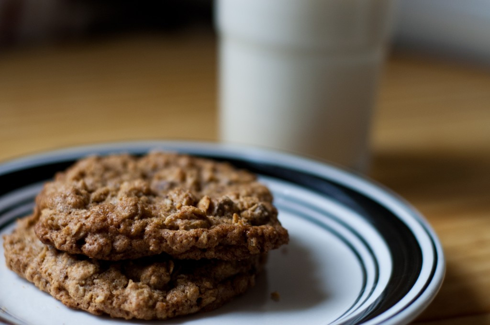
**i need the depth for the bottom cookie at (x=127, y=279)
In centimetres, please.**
~29.0 centimeters

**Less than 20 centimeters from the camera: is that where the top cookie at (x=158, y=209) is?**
No

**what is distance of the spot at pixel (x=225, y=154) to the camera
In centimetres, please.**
~38.9 centimeters

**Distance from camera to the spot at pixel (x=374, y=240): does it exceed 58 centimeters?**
No

